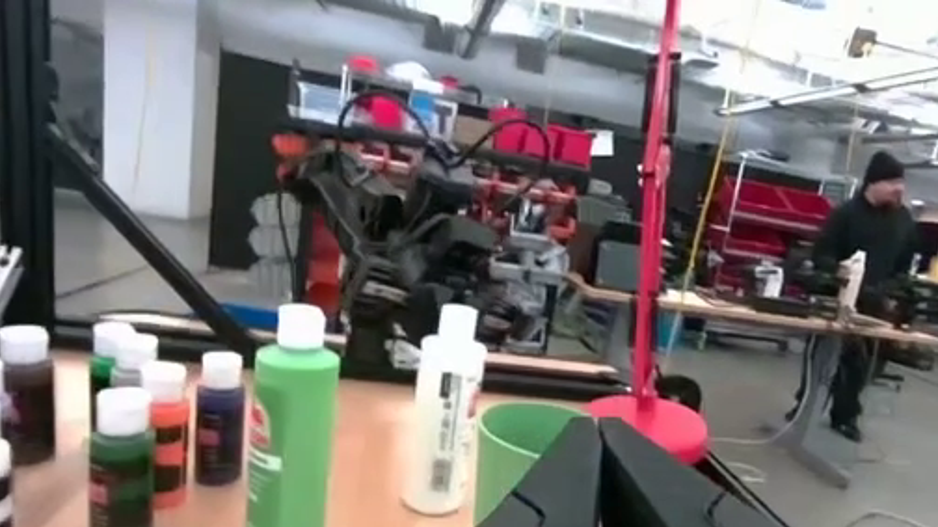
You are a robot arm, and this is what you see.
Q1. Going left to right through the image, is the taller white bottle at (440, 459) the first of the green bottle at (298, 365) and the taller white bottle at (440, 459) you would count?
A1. No.

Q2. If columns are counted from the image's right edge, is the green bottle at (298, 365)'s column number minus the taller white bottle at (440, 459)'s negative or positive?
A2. Positive.

